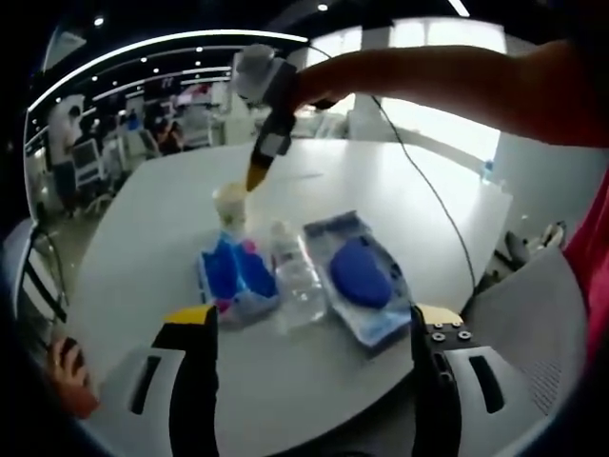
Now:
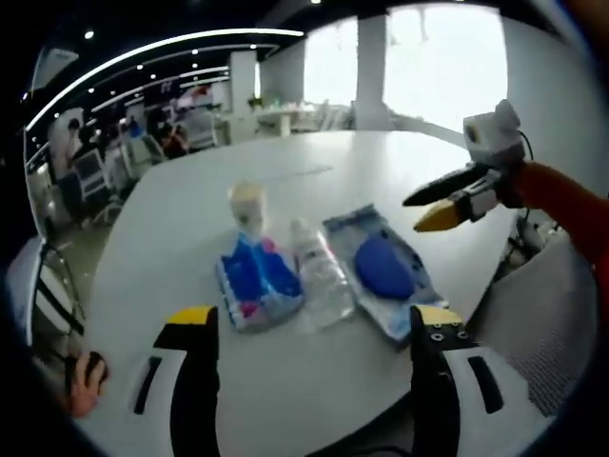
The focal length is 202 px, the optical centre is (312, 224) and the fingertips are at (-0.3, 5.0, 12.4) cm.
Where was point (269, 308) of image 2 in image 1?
[243, 306]
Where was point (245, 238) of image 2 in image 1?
[227, 237]
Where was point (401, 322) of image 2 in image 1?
[374, 328]
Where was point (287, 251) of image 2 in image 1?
[267, 253]
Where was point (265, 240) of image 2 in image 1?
[247, 240]
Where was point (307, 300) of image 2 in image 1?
[281, 301]
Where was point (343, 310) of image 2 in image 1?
[315, 313]
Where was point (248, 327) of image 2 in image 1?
[223, 323]
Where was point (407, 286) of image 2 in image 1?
[384, 293]
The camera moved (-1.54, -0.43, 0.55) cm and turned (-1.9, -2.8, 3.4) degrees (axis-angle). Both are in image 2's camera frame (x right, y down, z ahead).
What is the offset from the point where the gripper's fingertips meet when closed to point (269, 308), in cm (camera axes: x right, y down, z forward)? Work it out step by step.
Match in image 1: (243, 306)
Lens distortion: too large to triangulate
Estimated depth ≈ 21.8 cm
Right of the camera ≈ -5.1 cm
Down from the camera ≈ 9.9 cm
Offset = (right, down, depth) - fingertips = (-5.1, 9.9, 21.8) - (-0.3, 5.0, 12.4) = (-4.8, 4.9, 9.4) cm
Is that point where the fingertips would close? no
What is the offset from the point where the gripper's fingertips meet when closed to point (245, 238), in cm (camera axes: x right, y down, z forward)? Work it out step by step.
Match in image 1: (227, 237)
Lens distortion: small
With the camera's turn undone = (227, 237) rotated by (1.9, 2.8, -3.4) degrees = (239, 235)
Parallax in x = 239 - 245 = -6 px, too small to triangulate
Estimated depth ≈ 29.4 cm
Right of the camera ≈ -10.3 cm
Down from the camera ≈ 2.1 cm
Offset = (right, down, depth) - fingertips = (-10.3, 2.1, 29.4) - (-0.3, 5.0, 12.4) = (-10.0, -2.9, 17.0) cm
Is that point where the fingertips would close? no
